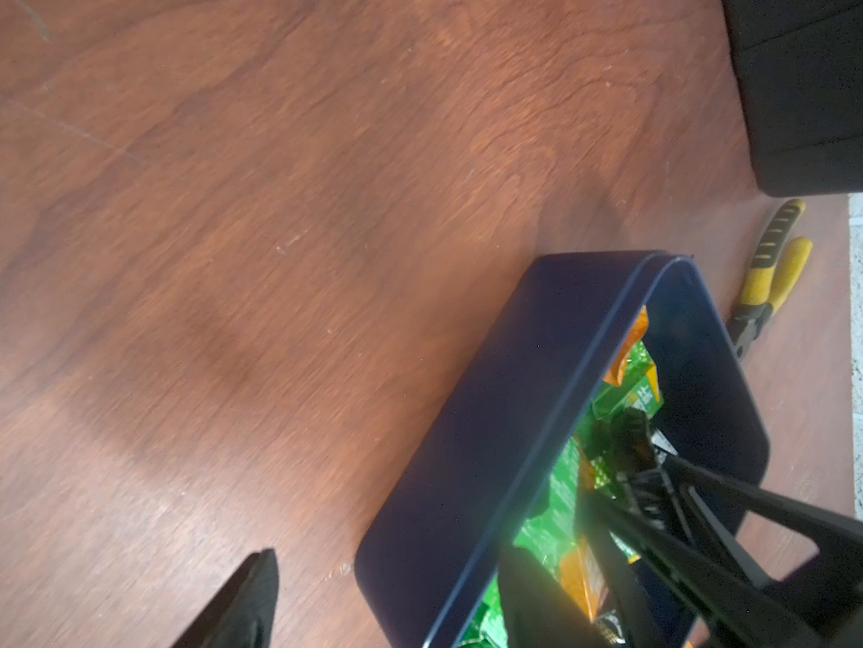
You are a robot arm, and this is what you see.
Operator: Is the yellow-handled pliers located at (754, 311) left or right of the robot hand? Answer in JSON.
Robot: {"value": "right"}
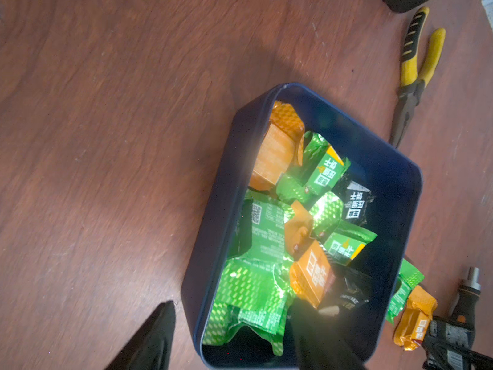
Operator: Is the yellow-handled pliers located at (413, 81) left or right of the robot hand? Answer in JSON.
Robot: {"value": "right"}
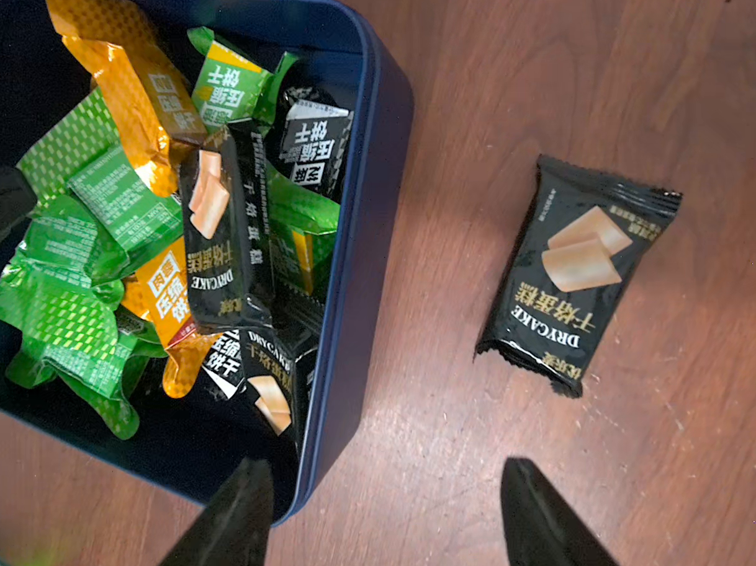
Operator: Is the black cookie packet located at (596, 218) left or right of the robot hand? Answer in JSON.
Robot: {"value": "right"}
